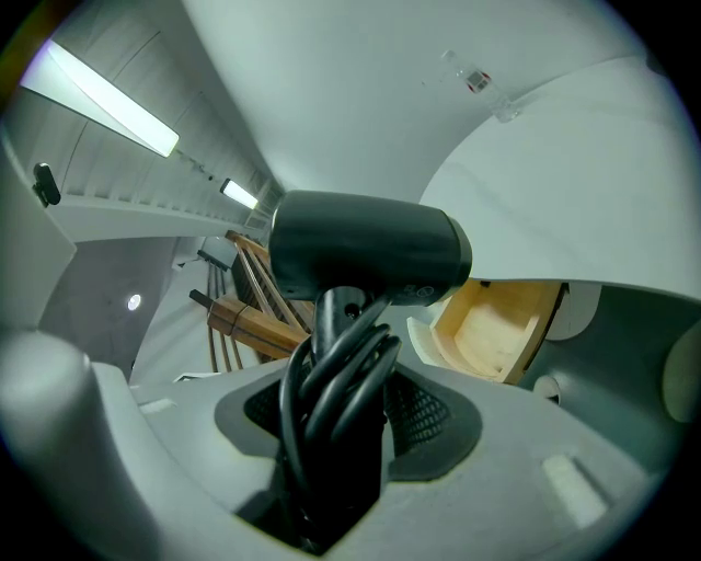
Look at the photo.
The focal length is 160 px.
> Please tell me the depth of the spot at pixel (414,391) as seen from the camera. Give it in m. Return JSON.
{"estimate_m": 0.066}
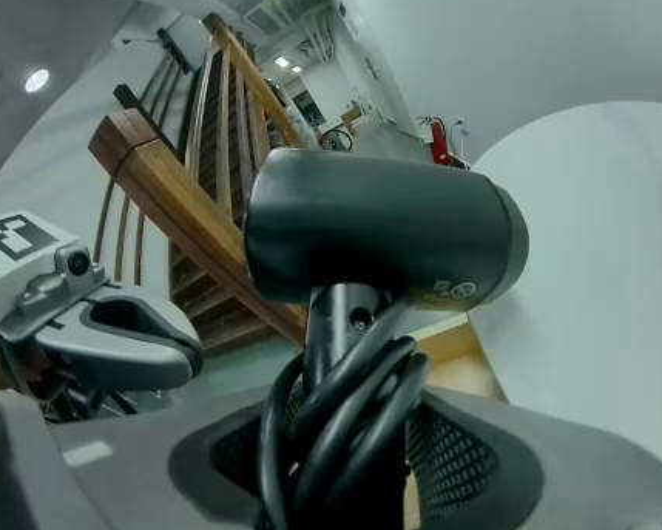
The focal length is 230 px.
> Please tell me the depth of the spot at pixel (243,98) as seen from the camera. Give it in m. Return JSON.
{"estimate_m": 1.555}
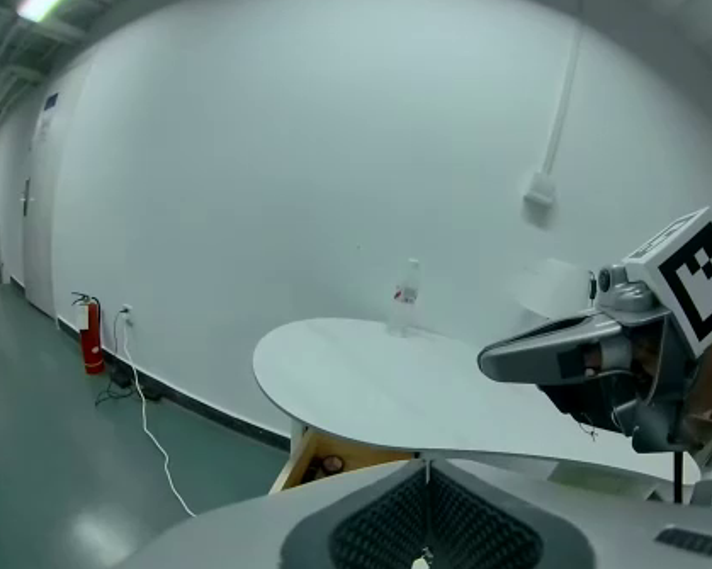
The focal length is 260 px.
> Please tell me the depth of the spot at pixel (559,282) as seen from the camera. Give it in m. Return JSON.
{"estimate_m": 0.572}
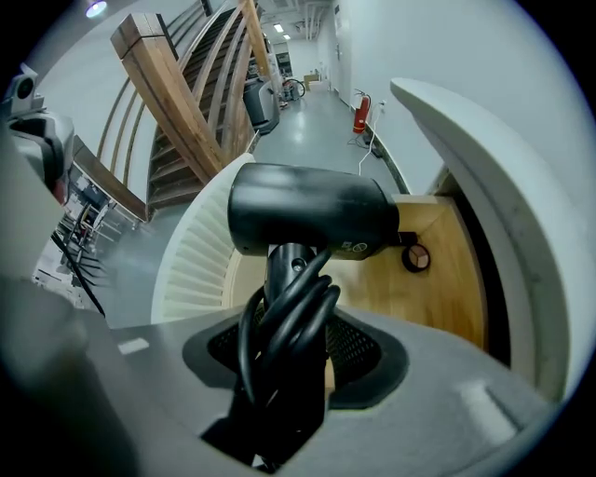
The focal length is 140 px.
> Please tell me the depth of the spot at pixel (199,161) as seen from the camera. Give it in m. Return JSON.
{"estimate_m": 0.631}
